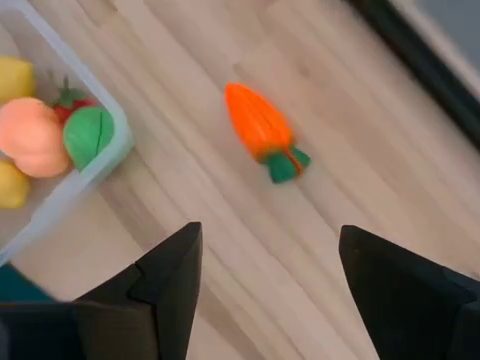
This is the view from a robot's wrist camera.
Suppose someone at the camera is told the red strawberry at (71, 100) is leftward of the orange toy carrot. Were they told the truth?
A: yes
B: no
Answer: A
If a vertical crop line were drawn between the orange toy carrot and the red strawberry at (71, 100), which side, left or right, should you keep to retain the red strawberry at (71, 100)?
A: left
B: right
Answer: A
